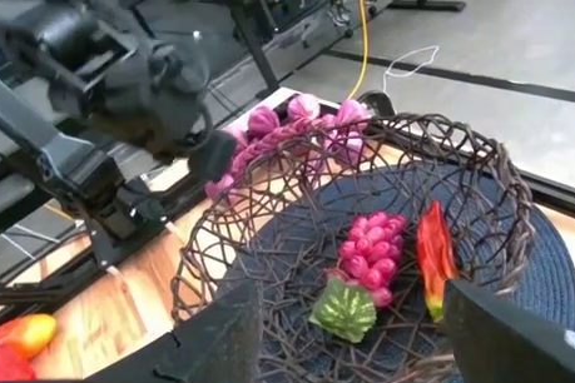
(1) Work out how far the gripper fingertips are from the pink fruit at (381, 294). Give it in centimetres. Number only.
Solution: 25.1
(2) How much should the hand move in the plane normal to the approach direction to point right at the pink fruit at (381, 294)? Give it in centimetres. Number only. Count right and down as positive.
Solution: 4.1, 12.5
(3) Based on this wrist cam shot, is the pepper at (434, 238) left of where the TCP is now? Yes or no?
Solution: No
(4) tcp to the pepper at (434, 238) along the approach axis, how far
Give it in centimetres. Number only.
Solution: 26.1
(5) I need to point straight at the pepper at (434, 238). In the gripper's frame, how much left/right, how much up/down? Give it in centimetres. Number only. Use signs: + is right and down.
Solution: 9.6, 9.2
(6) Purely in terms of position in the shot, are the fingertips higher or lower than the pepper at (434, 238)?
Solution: Lower
